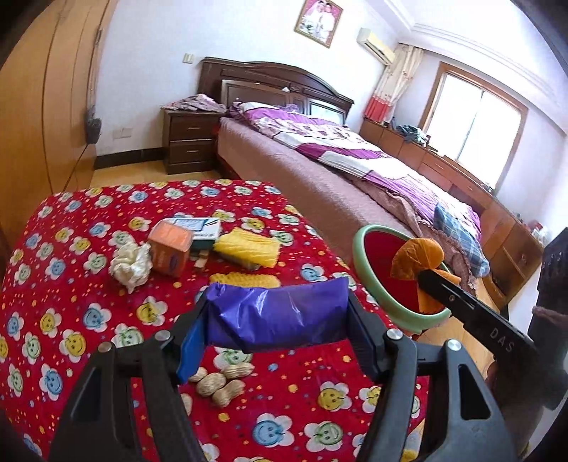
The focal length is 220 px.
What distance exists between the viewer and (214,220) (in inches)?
12.03

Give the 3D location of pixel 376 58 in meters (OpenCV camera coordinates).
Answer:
(1.419, -2.634, 2.224)

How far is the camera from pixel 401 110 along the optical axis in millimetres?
2724

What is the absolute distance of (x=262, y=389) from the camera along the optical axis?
0.169 meters

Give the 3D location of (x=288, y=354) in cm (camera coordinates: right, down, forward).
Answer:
(0.7, 12.6, 20.5)

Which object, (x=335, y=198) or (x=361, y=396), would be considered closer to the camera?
(x=361, y=396)

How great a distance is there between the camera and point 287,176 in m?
1.051

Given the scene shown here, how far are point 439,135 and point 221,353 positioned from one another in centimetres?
381.2

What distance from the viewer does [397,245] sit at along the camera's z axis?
0.463 metres

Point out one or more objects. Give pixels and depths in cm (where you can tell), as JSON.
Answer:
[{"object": "blue-and-white box", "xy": [206, 227], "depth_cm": 28.9}, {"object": "red smiley-face tablecloth", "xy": [71, 284]}, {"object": "crumpled purple plastic bag", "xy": [280, 316], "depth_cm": 9.3}, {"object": "orange box", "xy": [170, 245], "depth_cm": 22.0}, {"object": "bed", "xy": [320, 178], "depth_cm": 97.9}, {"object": "white crumpled tissue", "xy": [130, 263], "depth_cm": 19.9}]

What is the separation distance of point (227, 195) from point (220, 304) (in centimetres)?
36.4

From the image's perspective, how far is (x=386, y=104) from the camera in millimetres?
2681

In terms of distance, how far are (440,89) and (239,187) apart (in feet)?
12.480

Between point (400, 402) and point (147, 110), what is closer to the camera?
point (400, 402)

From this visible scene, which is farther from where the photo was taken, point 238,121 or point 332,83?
point 332,83

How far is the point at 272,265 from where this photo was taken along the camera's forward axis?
10.36 inches

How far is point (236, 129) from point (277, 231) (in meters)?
1.297

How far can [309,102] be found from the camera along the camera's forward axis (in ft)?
7.102
